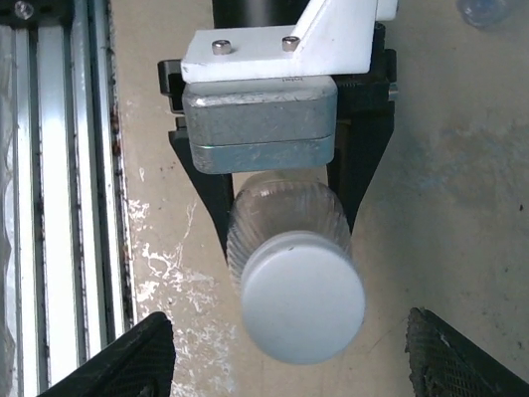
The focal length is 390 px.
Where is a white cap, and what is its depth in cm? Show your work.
Pixel: (301, 300)
Opposite edges: (303, 232), (303, 363)
Span in the image = 363 - 232 = 131 px
Actual span ≈ 4.0 cm
Depth = focal length * actual span / span in the image = 390 * 4.0 / 131 = 11.9 cm
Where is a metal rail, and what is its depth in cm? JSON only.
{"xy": [56, 211], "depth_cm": 31.7}
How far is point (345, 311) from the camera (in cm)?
11.8
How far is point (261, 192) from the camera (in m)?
0.17
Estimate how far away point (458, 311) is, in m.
0.32
